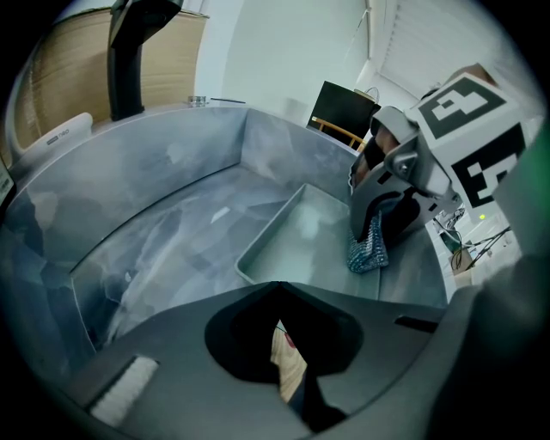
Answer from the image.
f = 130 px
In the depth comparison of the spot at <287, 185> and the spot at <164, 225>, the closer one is the spot at <164, 225>.
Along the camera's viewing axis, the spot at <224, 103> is 21 cm out.
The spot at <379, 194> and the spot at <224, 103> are 31 cm apart.
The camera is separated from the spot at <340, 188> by 22 cm.
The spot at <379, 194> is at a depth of 10 cm.
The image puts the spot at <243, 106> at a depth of 21 cm.
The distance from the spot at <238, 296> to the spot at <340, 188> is 23 cm.
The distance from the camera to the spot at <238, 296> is 7 cm.
